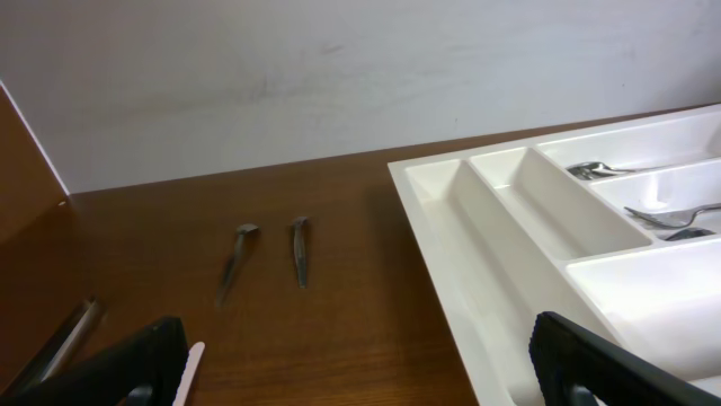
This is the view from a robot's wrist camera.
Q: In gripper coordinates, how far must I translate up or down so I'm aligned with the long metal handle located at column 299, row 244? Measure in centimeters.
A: The gripper should go 15.6 cm down.
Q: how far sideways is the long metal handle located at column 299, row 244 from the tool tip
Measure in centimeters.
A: 7.2 cm to the left, approximately.
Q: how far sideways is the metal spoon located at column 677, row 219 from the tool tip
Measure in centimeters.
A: 31.2 cm to the right, approximately.
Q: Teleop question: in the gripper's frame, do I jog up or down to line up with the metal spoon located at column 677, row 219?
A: Move down.
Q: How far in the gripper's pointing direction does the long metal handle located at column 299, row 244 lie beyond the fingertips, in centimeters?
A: Approx. 28.9 cm.
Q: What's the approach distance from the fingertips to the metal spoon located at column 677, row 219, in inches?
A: Roughly 9.6 in ahead of the tips.
